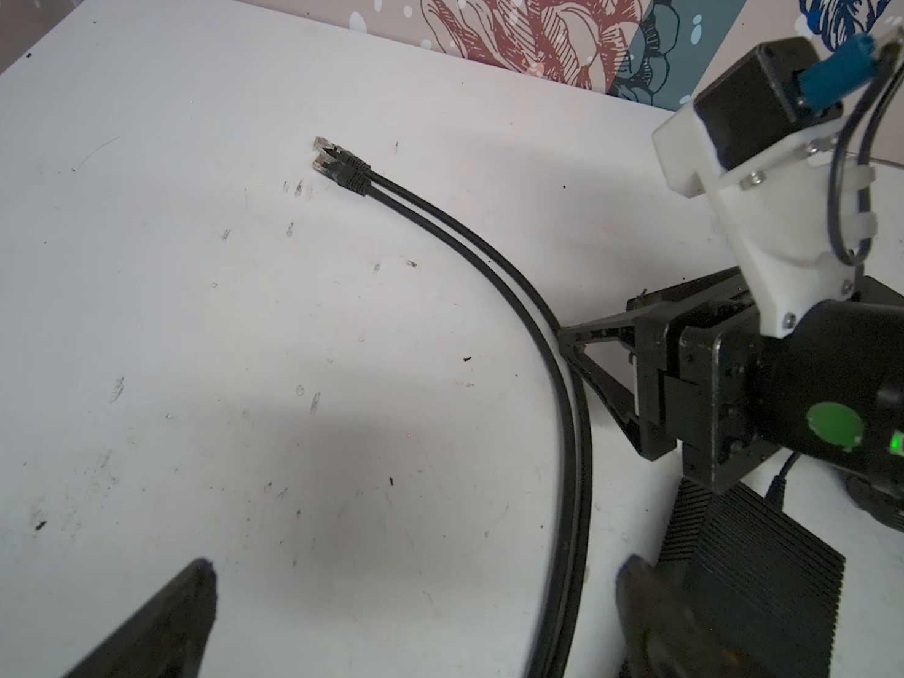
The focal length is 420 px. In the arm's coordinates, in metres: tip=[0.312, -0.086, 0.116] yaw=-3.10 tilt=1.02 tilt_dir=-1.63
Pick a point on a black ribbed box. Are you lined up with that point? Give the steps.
Black ribbed box: at (754, 571)
Where the gripper would land if lowered straight down: (370, 593)
Gap right in the image ≈ 0.173 m
Gap up in the image ≈ 0.006 m
Image right, in the arm's axes = (cos(yaw), sin(yaw)) = (cos(-3.10), sin(-3.10)) = (-0.999, -0.042)
Image up, in the arm's axes = (-sin(yaw), cos(yaw)) = (0.042, -0.999)
Move = gap right * image right + gap up * image up = 0.173 * (-0.999, -0.042) + 0.006 * (0.042, -0.999) = (-0.173, -0.013) m
Goal = tip + move = (0.312, -0.086) + (-0.173, -0.013) = (0.139, -0.099) m
Distance to move = sqrt((-0.173)^2 + (-0.013)^2) = 0.173 m
Lined up (within 0.02 m)? 0.173 >= 0.02, so no
